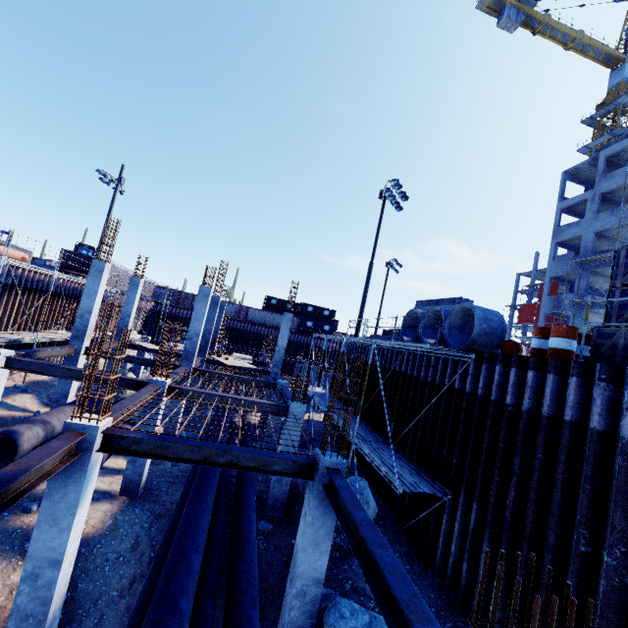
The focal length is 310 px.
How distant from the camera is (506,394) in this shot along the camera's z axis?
8.04 m

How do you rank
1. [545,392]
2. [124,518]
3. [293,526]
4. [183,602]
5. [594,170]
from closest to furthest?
[183,602] → [545,392] → [124,518] → [293,526] → [594,170]

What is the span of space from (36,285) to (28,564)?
19.6 metres

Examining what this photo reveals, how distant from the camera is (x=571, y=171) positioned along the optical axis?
35.6m

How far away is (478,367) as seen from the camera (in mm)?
9188

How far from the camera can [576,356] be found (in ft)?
26.1

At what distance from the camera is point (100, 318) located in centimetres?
2883

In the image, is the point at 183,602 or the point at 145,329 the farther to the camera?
the point at 145,329

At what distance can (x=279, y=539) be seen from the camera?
10.4 metres

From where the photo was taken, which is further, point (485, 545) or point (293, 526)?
point (293, 526)

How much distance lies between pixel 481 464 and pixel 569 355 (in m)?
3.46

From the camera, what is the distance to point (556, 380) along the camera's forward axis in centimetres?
679

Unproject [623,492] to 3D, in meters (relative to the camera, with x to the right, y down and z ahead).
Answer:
(5.15, 2.96, 5.23)

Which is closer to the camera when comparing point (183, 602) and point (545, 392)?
point (183, 602)

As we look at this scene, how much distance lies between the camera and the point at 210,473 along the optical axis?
9.57m

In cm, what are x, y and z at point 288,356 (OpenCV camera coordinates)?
(-334, 570, 4194)

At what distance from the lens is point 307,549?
6617mm

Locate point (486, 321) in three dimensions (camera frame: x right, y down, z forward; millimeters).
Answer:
(5703, 244, 10398)

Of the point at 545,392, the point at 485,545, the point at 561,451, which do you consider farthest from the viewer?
the point at 485,545

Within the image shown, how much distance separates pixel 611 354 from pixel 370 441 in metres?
8.25

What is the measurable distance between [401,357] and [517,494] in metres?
6.95

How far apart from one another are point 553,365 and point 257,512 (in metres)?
10.4

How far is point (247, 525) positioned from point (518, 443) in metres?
7.20
